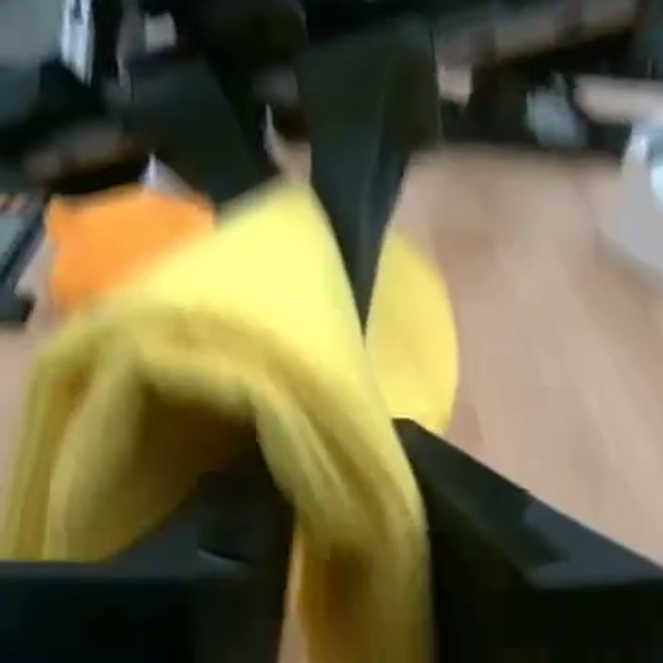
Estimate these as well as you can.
1. Would you say the orange microfiber towel near (115, 229) is less than 50 cm from the gripper's fingertips?
yes
